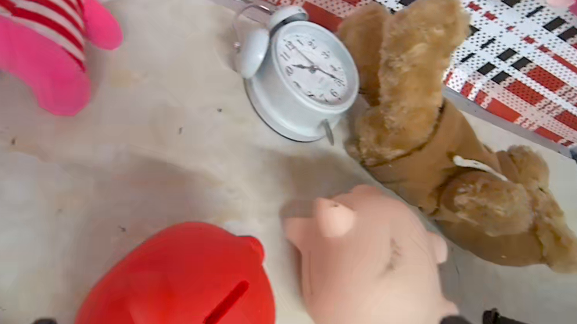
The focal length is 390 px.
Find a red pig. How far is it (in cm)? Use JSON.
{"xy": [177, 317], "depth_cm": 19.2}
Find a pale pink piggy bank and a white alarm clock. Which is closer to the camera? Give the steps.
Pale pink piggy bank: at (378, 305), depth: about 26.7 cm
White alarm clock: at (297, 68), depth: about 39.9 cm
Compare the depths: 26.7 < 39.9
Answer: pale pink piggy bank
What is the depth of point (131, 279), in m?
0.198
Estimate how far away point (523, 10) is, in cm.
52.2
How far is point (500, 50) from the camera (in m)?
0.583
